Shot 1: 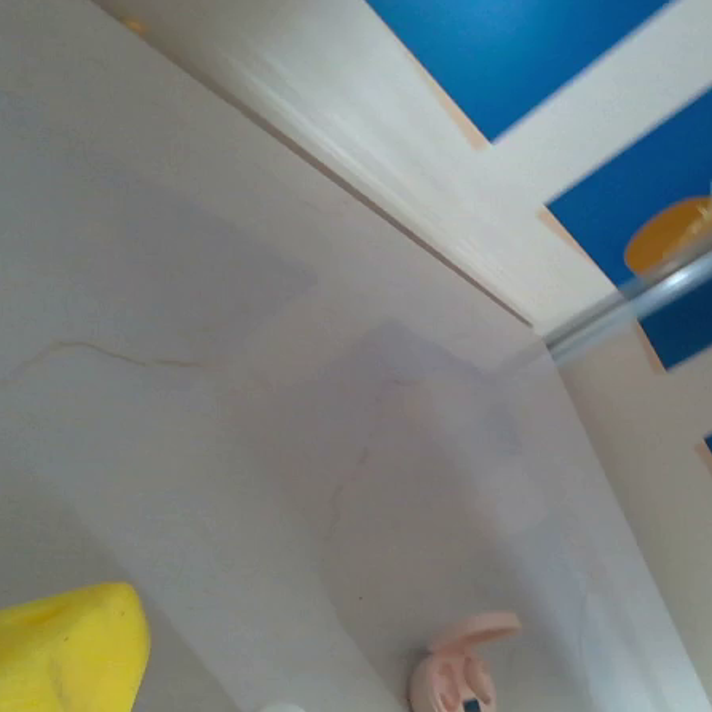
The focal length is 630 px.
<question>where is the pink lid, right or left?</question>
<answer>Right.</answer>
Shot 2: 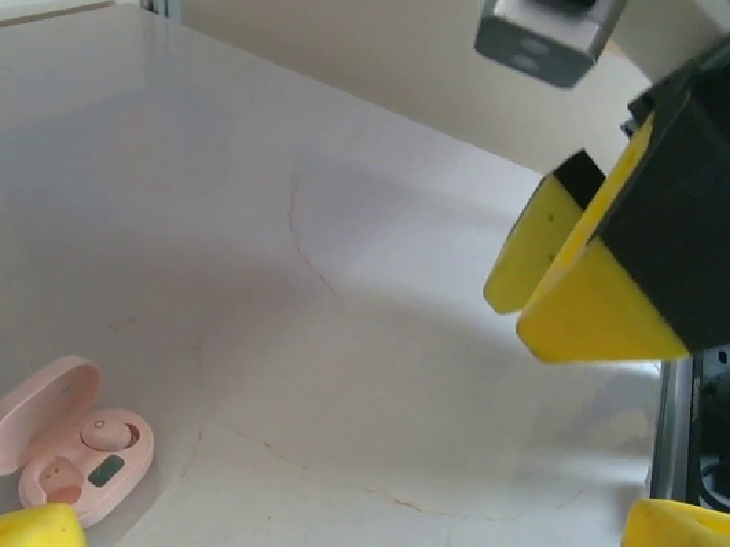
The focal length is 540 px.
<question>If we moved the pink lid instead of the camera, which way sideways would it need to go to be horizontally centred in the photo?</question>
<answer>Right.</answer>
